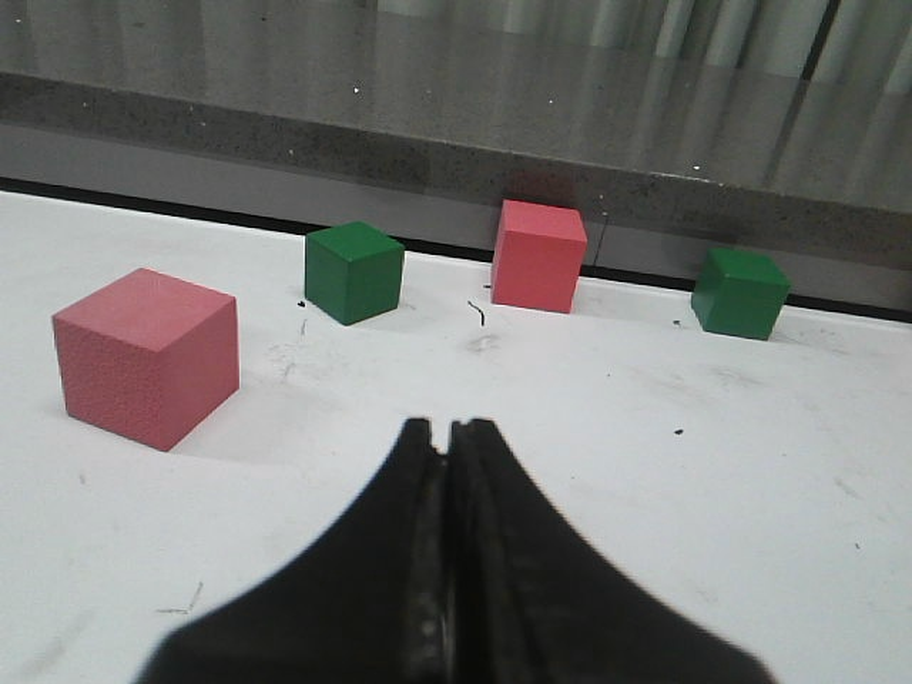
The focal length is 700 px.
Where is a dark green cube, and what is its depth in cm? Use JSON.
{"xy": [352, 272], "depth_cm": 44.2}
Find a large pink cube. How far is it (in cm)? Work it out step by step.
Location: (147, 358)
Edges: (53, 325), (238, 387)
Apparent size = √((238 - 53)² + (387 - 325)²) = 195 px
True size ≈ 9.5 cm
Depth = focal length · true size / apparent size = 700 · 9.5 / 195 = 34.1 cm
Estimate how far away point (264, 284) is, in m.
0.493
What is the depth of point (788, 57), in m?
1.088
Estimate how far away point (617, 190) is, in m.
0.541
